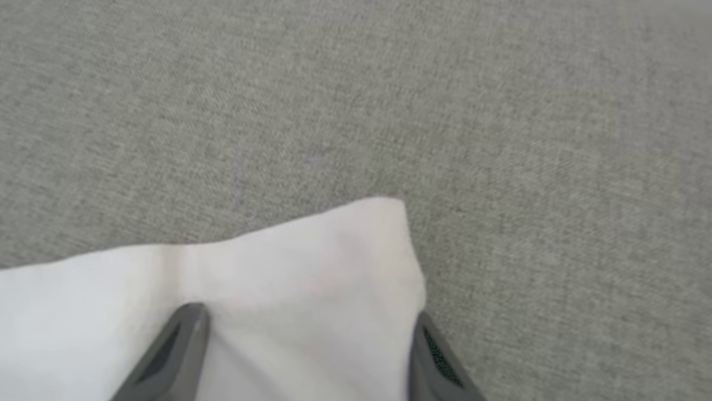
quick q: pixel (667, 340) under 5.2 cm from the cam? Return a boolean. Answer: False
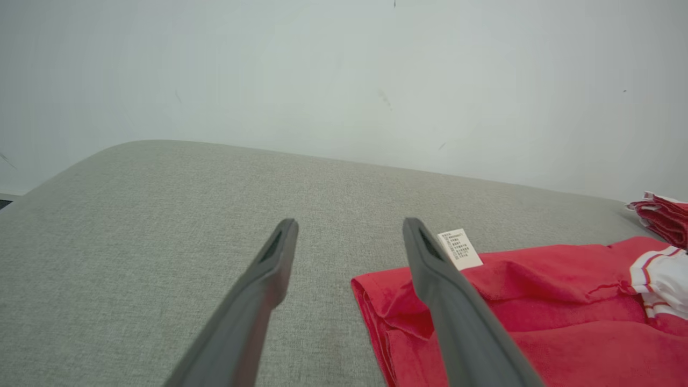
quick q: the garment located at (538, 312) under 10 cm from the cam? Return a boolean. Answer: False
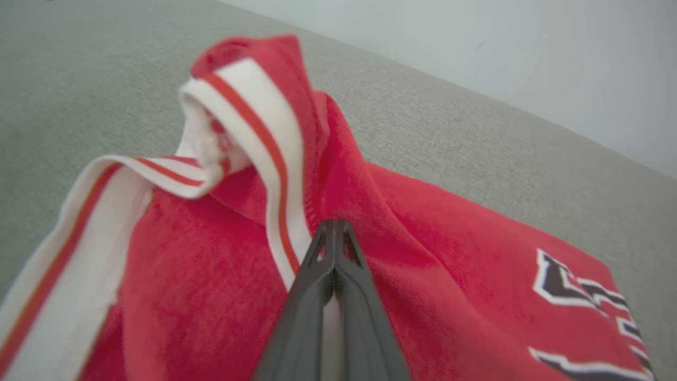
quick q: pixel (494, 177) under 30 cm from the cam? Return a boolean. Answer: True
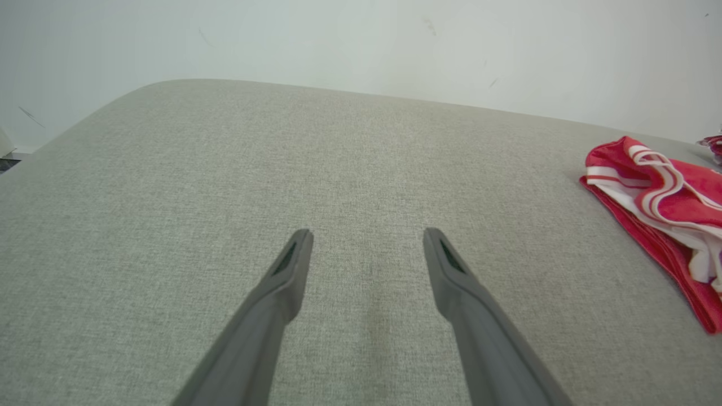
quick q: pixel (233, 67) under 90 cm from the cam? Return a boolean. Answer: True
